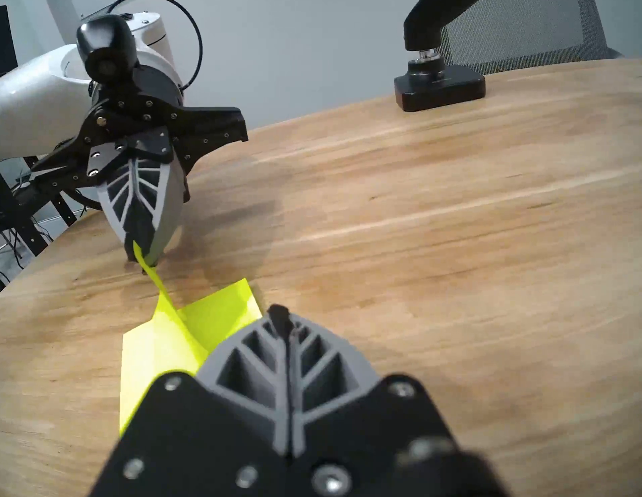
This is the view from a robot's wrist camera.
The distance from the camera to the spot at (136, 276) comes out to 8.8 inches.
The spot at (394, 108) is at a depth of 15.5 inches.
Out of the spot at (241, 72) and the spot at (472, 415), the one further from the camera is the spot at (241, 72).
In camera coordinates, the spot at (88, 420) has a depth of 5.3 inches.
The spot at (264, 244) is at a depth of 8.7 inches.
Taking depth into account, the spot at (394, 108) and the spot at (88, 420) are 16.4 inches apart.
